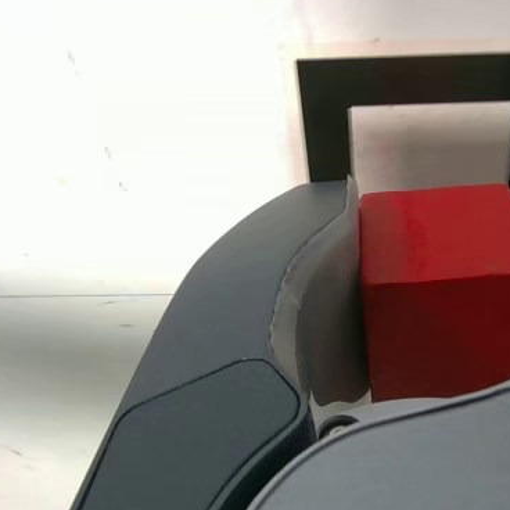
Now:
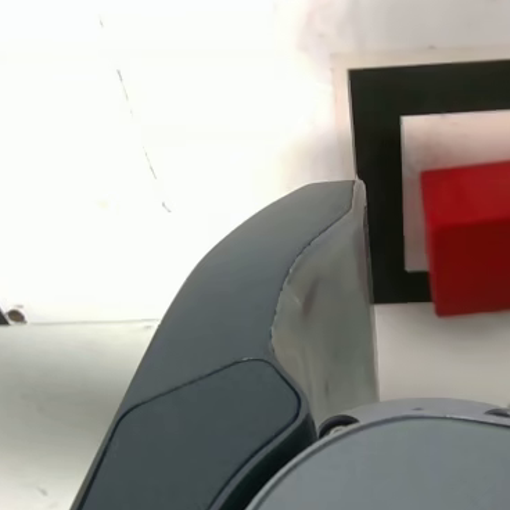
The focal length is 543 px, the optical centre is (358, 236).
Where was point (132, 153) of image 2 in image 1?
[86, 135]
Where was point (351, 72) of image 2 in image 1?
[299, 63]
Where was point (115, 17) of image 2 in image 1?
[62, 1]
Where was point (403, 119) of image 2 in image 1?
[352, 110]
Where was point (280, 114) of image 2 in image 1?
[230, 101]
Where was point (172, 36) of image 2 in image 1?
[120, 22]
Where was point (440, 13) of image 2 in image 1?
[385, 6]
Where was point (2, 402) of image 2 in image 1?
out of view
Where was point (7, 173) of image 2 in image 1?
out of view
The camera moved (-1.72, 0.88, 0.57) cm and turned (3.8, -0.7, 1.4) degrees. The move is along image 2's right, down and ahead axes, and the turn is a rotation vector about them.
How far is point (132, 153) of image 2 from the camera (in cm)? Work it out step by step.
Same point in image 1: (86, 135)
Lens distortion: small
Corrected for the turn = (86, 135) rotated by (-3.8, 0.7, -1.4) degrees = (95, 179)
Disparity in x = 95 − 132 = -37 px
Pixels from centre = 95 − 358 = -263 px
Depth = (focal length × move right − pixels from centre × move ahead) / disparity = (543 × (-1.72) − (-263) × 0.57) / (-37) = (-933.96 − (-149.91)) / (-37) = -784.05 / (-37) = 21.2 cm
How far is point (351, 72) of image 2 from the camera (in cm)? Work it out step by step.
Same point in image 1: (299, 63)
Lens distortion: small
Corrected for the turn = (299, 63) rotated by (-3.8, 0.7, -1.4) degrees = (303, 103)
Disparity in x = 303 − 351 = -48 px
Pixels from centre = 303 − 358 = -55 px
Depth = (focal length × move right − pixels from centre × move ahead) / disparity = (543 × (-1.72) − (-55) × 0.57) / (-48) = (-933.96 − (-31.35)) / (-48) = -902.61 / (-48) = 18.8 cm
